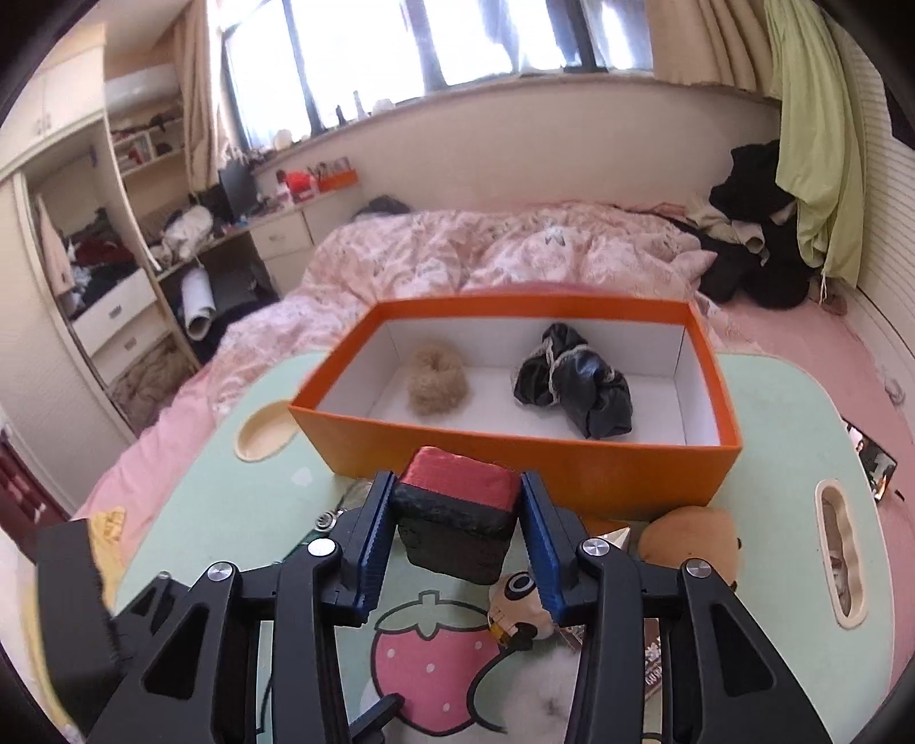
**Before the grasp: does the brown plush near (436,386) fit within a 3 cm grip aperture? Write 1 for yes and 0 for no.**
0

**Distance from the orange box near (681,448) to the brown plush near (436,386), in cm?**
16.3 cm

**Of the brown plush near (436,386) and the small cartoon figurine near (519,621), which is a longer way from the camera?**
the brown plush

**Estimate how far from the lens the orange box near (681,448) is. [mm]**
121 mm

